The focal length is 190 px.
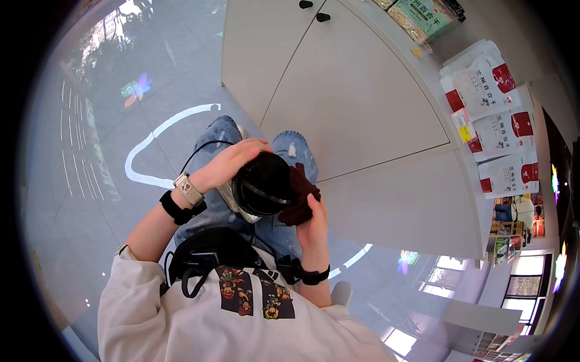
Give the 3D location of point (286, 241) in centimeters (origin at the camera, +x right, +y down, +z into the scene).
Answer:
(-4.2, 13.7, 43.5)

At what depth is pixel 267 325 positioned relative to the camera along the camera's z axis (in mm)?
197

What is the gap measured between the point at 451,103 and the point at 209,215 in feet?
2.030

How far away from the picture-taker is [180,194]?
23.9cm

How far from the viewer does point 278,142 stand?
50.8 centimetres

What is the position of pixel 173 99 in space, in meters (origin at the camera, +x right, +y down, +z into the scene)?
(-0.748, -0.492, 0.787)

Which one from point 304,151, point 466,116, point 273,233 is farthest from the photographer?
point 304,151

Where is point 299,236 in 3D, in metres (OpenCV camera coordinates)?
(-0.007, 0.099, 0.346)

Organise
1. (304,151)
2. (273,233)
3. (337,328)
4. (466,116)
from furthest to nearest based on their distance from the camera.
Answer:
1. (304,151)
2. (273,233)
3. (466,116)
4. (337,328)

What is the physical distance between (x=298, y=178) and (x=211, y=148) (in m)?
0.268

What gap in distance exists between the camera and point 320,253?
0.328 meters

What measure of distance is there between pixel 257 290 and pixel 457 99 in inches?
21.33

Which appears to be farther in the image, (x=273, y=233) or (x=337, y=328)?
(x=273, y=233)

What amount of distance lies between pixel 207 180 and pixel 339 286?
0.385 m

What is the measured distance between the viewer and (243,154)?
264 millimetres

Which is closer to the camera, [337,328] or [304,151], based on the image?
[337,328]

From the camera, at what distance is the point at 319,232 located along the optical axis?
0.317 m

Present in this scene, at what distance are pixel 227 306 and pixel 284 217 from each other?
0.183 m

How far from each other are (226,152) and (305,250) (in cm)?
22.5

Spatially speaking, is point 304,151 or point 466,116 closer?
point 466,116

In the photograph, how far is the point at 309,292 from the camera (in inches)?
13.96

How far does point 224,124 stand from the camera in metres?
0.476

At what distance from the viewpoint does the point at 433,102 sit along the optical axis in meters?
0.271
